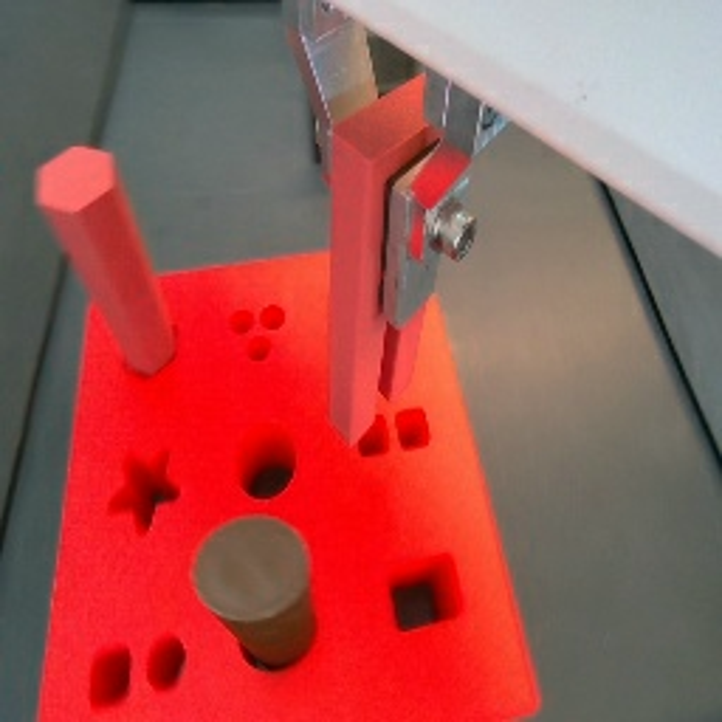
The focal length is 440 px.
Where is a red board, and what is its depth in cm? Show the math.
Position in the image: (170, 458)
Opposite edges: (69, 487), (483, 487)
Span in pixels = 483 - 69 = 414 px
Actual span: about 22.9 cm
Distance = focal length * actual span / span in pixels = 440 * 22.9 / 414 = 24.3 cm
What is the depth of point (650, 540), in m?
0.295
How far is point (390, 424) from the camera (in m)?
0.264
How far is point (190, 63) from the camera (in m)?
0.481
